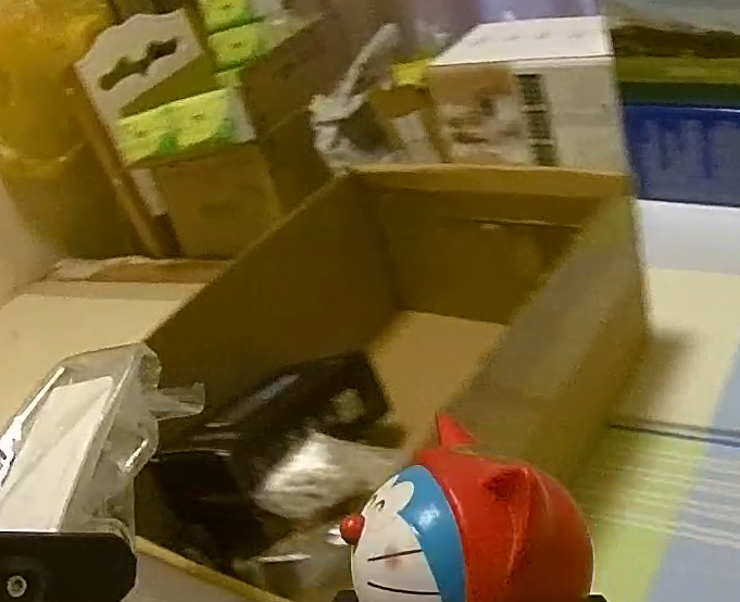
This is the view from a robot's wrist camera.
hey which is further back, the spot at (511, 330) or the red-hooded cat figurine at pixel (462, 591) the spot at (511, 330)
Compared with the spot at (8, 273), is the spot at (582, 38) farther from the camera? no
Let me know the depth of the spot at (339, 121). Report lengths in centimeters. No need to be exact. about 135 centimeters
